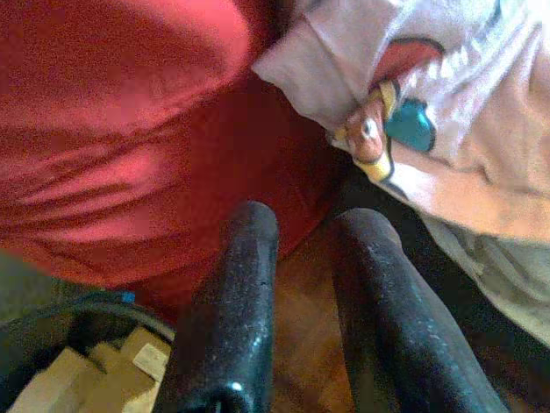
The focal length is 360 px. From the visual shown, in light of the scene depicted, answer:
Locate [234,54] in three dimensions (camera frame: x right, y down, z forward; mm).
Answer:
(-25, -92, 217)

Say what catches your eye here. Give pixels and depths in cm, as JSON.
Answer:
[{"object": "wooden floor", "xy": [303, 346], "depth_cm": 58.5}]

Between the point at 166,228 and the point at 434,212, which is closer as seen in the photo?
the point at 434,212

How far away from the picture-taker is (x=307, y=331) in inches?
23.38

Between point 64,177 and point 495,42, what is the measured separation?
0.296 meters

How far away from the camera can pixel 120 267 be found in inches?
13.30

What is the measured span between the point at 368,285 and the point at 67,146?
0.183 meters

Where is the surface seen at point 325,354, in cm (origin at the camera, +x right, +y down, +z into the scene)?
(8.1, 24.3, 58.0)

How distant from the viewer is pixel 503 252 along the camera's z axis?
1.128ft

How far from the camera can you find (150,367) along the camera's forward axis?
439mm

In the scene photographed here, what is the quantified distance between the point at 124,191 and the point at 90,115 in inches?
3.22

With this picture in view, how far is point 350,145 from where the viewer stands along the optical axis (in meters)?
0.266

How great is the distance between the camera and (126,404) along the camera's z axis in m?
0.435

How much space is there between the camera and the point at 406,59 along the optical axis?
24.1cm

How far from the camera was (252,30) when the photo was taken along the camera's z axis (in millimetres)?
220

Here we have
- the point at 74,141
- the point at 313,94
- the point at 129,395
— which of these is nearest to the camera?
the point at 74,141

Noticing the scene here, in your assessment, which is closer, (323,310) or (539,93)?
(539,93)

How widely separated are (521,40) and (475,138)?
0.072 m
